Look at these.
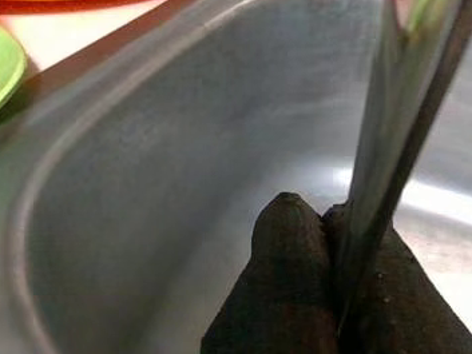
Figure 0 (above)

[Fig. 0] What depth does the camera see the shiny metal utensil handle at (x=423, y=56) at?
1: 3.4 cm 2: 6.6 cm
2: 6.6 cm
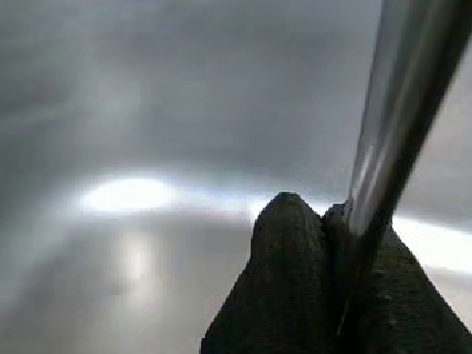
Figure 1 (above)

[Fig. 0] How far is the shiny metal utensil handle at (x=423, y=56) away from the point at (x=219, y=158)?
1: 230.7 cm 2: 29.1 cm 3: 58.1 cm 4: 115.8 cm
2: 29.1 cm
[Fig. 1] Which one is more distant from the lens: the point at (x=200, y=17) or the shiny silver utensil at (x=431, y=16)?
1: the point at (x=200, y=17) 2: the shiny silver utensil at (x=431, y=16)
1: the point at (x=200, y=17)
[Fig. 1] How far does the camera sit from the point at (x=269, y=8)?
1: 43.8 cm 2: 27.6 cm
2: 27.6 cm
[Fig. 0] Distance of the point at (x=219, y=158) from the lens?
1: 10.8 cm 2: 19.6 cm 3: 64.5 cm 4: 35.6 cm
4: 35.6 cm
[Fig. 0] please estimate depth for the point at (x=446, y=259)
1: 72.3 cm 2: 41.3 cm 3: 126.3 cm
2: 41.3 cm
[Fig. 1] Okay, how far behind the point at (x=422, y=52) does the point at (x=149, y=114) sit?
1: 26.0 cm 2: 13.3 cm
1: 26.0 cm
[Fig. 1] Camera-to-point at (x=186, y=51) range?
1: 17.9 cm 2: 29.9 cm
2: 29.9 cm
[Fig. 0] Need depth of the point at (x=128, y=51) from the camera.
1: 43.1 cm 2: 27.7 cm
2: 27.7 cm
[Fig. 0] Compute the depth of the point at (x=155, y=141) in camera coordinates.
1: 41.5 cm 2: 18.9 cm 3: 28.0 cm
3: 28.0 cm
